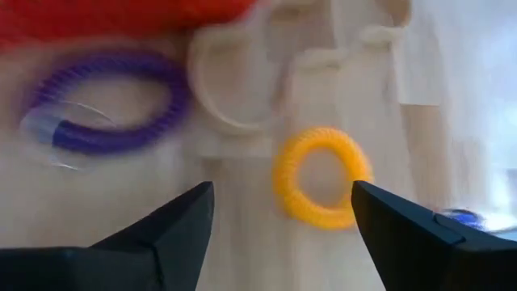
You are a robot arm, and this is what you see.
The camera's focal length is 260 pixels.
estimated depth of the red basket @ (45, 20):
8.5 cm
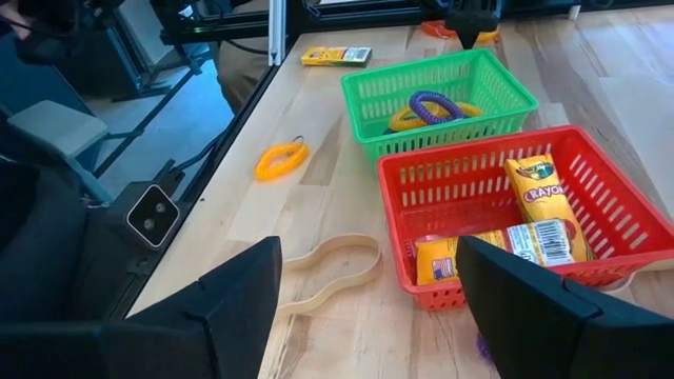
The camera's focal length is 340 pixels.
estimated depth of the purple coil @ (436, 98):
32.6 cm
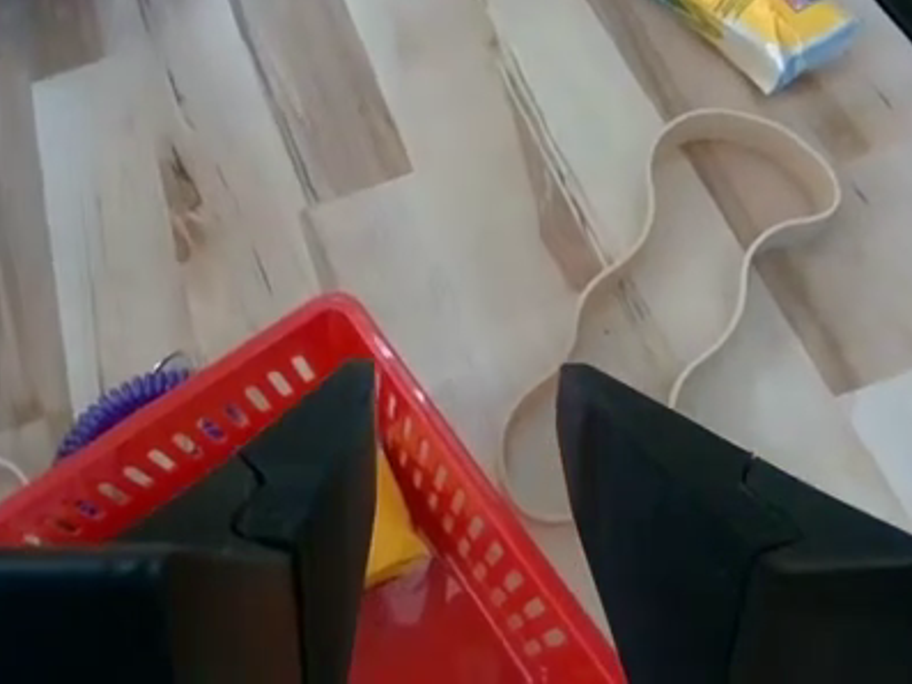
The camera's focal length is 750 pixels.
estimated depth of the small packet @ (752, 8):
25.0 cm
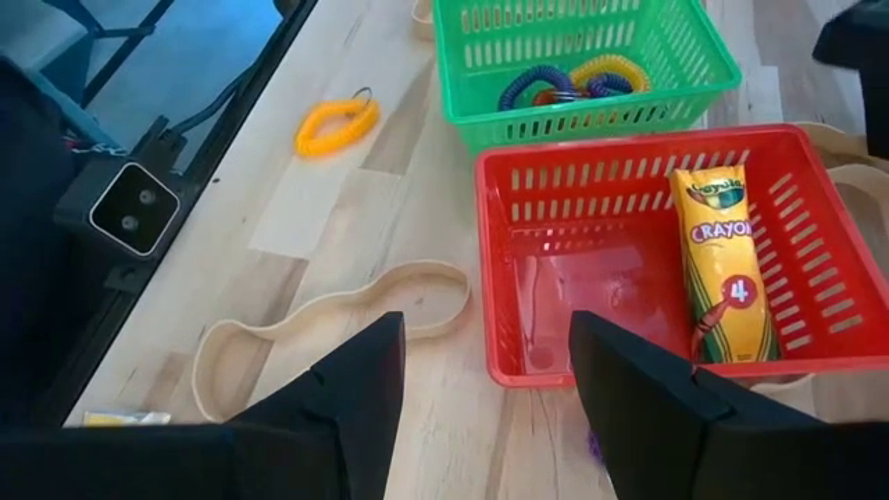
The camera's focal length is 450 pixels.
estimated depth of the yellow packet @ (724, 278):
20.1 cm
